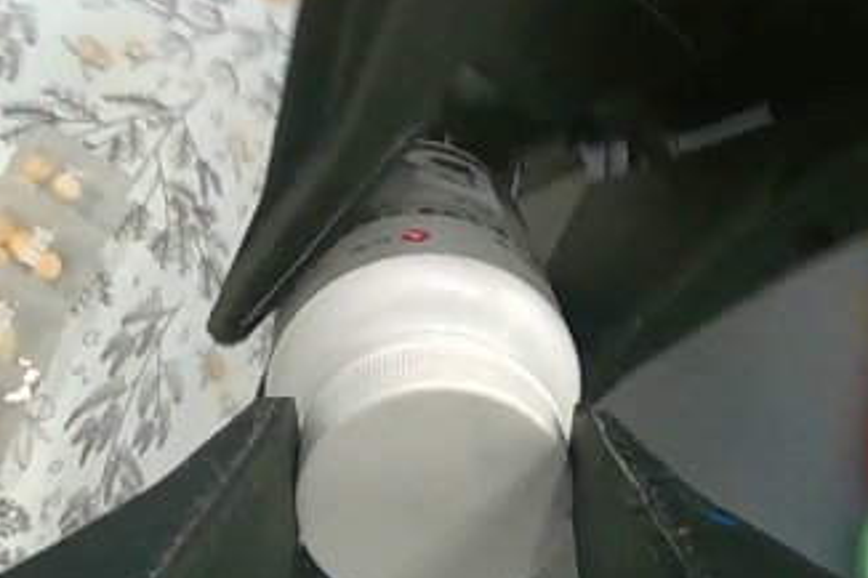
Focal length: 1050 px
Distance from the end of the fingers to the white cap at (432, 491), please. I estimate 0.011 metres.
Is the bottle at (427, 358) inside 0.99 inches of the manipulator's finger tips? Yes
